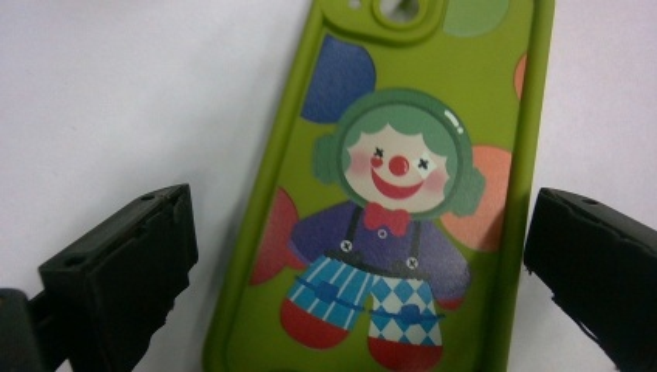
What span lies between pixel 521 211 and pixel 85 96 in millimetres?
145

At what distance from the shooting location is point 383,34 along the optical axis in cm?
10.4

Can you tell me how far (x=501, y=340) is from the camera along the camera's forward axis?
86 mm

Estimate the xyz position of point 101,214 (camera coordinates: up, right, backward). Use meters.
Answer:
(-0.009, -0.073, -0.107)

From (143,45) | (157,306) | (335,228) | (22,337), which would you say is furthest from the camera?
(143,45)

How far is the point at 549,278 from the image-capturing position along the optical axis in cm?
7.9

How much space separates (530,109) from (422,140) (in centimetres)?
3.4

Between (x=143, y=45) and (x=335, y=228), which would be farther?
(x=143, y=45)

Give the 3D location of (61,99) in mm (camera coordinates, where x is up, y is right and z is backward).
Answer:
(30, -93, -116)

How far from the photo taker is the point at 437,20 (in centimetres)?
10.6

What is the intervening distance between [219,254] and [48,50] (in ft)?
0.322

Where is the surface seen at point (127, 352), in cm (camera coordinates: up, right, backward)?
(-3.1, -3.8, -6.3)

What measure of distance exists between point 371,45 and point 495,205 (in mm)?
61

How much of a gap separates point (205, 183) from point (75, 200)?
43 millimetres

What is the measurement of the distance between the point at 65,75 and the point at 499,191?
0.149m

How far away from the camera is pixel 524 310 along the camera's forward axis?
9.8cm

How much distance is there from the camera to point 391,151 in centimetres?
9.7

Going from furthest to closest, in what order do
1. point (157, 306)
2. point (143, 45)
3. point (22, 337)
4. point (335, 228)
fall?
point (143, 45)
point (335, 228)
point (157, 306)
point (22, 337)

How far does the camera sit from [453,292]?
8.9 cm

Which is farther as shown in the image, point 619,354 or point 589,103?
point 589,103

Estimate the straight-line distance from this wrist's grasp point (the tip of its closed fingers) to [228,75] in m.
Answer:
0.064

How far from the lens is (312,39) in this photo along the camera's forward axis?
10.4 centimetres

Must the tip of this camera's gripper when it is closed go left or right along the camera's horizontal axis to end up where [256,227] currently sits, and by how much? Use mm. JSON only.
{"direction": "left", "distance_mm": 29}

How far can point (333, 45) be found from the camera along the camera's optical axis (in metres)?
0.105

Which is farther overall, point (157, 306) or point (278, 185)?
point (278, 185)

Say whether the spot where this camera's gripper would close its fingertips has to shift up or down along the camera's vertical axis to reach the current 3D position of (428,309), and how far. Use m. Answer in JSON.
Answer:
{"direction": "down", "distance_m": 0.025}

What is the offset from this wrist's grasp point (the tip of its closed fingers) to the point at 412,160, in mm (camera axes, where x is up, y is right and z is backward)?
(15, 15, 17)
